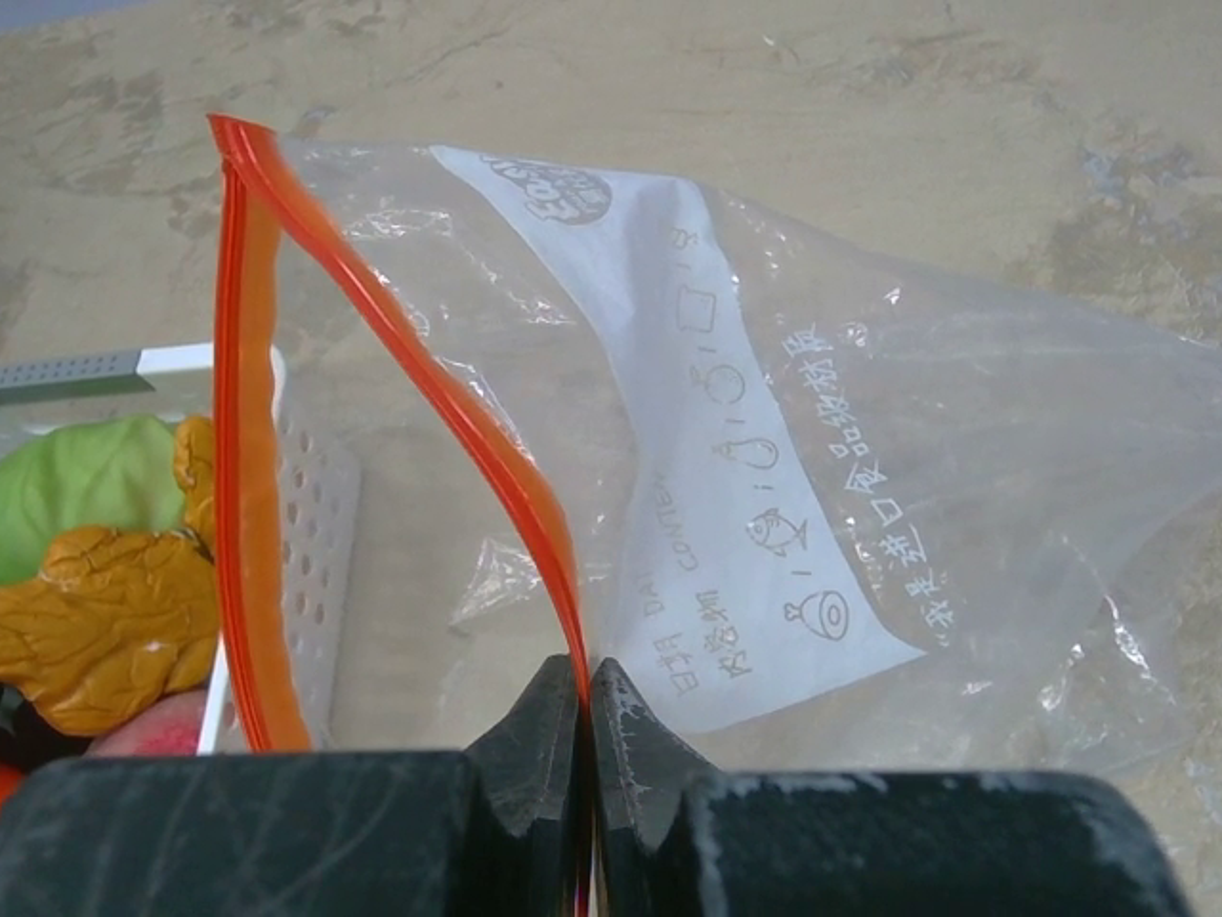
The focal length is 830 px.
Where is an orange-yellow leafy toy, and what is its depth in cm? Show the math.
Pixel: (90, 635)
Opposite edges: (47, 553), (131, 718)
Size in pixels = sqrt((131 - 47)**2 + (718 - 553)**2) = 185 px
True size ~ 6.0 cm
Distance = focal length * true size / size in pixels = 830 * 6.0 / 185 = 26.9 cm
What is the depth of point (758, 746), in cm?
28.9
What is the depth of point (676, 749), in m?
0.095
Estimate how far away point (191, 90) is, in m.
0.514
